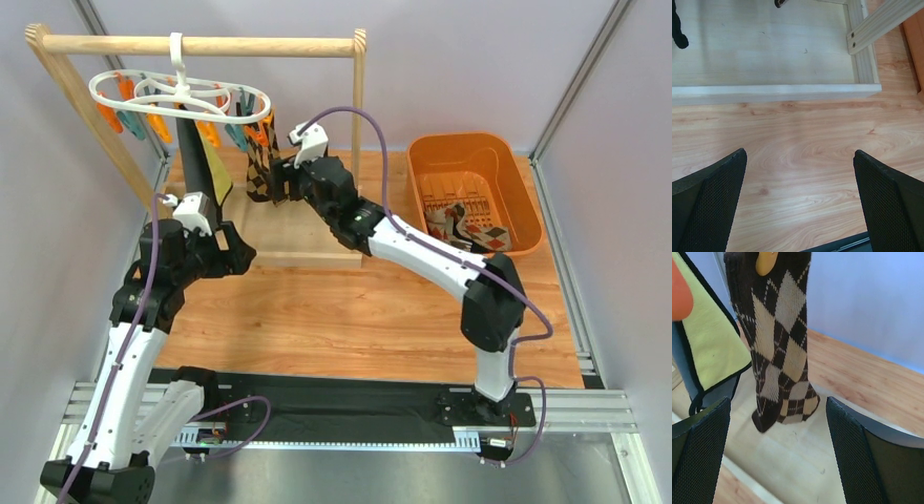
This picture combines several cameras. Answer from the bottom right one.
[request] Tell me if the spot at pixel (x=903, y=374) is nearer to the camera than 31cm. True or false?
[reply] false
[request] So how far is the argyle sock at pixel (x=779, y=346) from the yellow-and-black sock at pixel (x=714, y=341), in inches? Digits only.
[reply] 6.3
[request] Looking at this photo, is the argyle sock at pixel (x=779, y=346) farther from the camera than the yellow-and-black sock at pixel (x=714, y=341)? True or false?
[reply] false
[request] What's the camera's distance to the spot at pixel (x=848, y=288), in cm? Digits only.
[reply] 46.1
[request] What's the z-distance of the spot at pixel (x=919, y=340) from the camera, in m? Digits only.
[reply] 0.463
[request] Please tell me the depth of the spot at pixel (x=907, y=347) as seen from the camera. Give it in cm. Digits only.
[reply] 49.1
